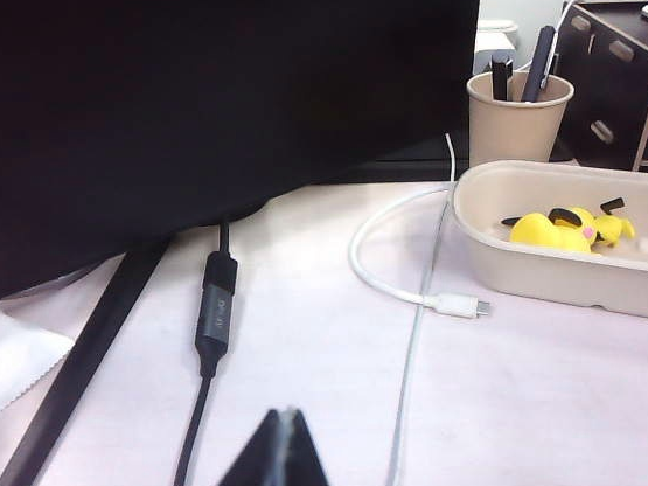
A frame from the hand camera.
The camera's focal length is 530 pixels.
**Question:** What is the projected distance from the fingertips to the pen cup at pixel x=518, y=116 along the approach direction? [centimetres] Roughly is fine. Answer in JSON.
**Answer:** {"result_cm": 29}

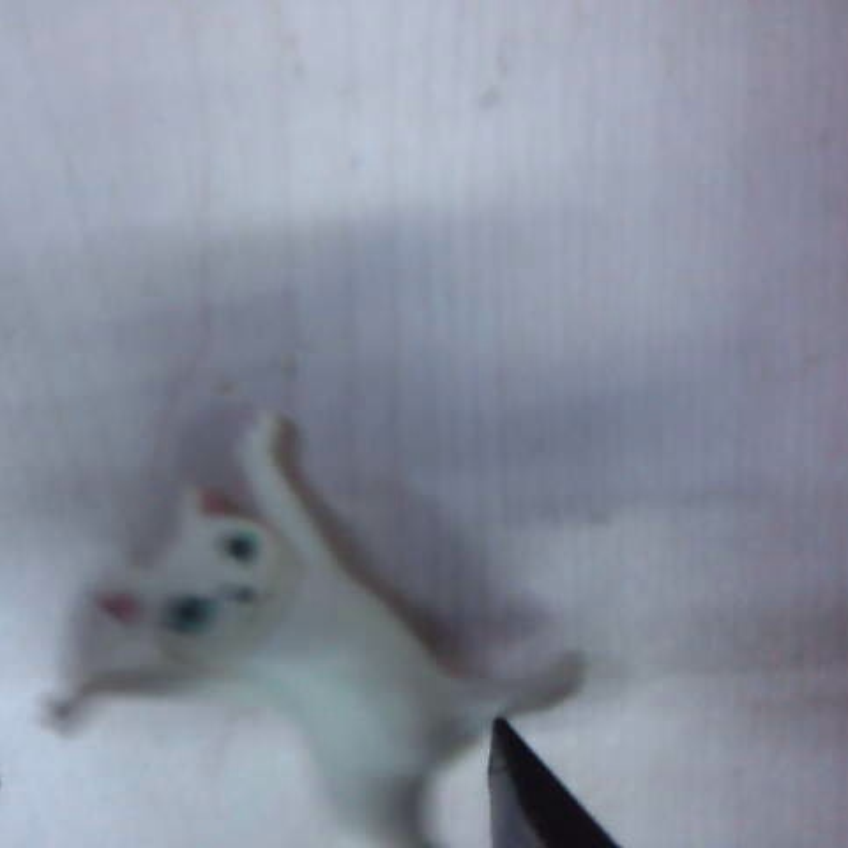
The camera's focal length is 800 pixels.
**Question:** What is the projected distance from the fingertips to the white animal doll at pixel x=310, y=652 along the approach direction? [centimetres] Roughly is fine. Answer in JSON.
**Answer:** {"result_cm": 2}

